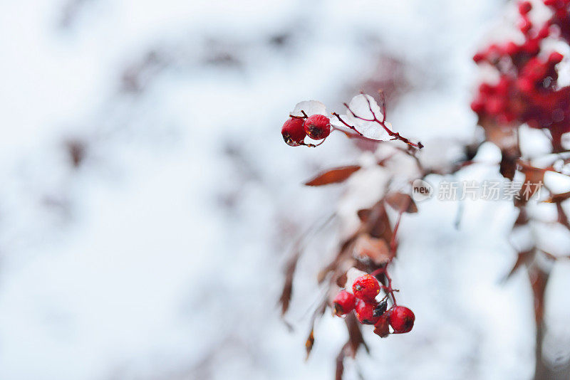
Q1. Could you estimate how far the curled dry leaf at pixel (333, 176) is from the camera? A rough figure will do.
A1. 8 in

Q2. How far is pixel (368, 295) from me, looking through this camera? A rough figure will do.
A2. 7 in

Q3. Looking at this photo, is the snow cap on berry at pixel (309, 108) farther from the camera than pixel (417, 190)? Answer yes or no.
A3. no

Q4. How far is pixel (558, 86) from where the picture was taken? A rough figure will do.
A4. 9 in

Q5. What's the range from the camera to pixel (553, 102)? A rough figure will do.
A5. 9 in

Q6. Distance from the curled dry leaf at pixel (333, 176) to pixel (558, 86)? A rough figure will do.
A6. 4 in

